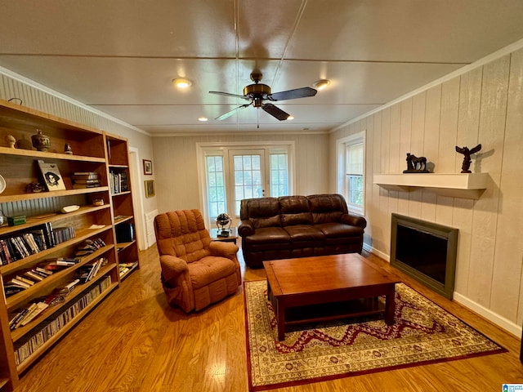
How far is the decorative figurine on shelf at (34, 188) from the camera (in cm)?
192.6
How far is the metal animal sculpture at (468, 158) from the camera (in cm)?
205.7
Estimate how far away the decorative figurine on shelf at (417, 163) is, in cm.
264.9
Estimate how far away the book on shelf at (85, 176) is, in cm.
242.4
